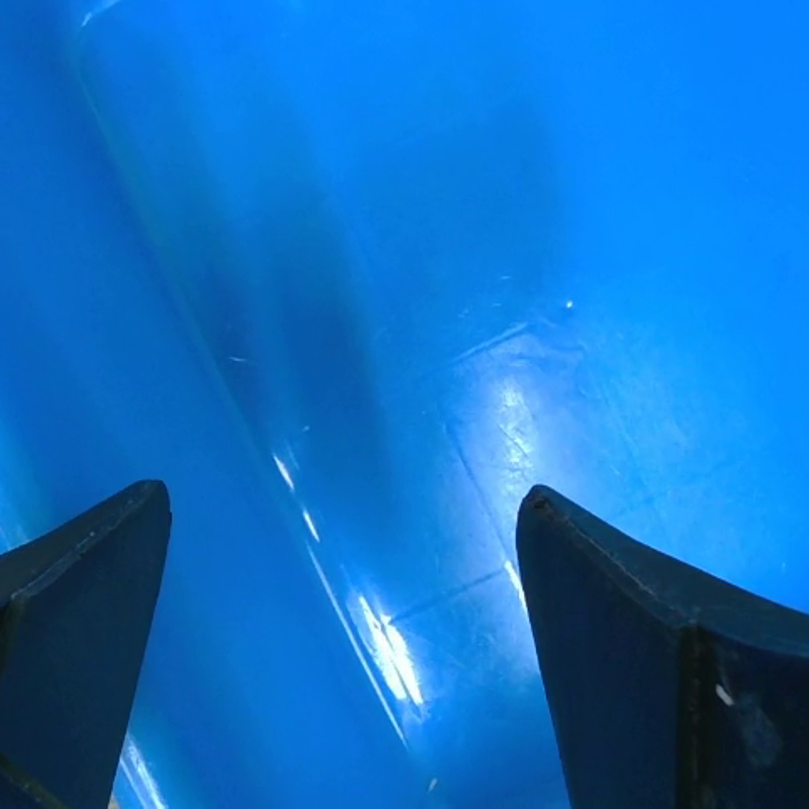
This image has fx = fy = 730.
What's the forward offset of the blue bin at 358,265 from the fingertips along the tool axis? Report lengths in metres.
0.117 m
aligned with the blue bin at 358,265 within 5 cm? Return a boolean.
true
